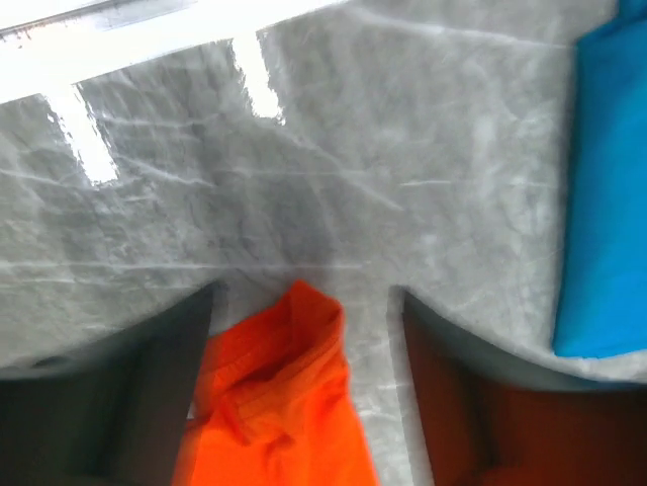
### Do you need to move left to be aligned with the orange cloth @ column 279, row 424?
A) Yes
B) No
A

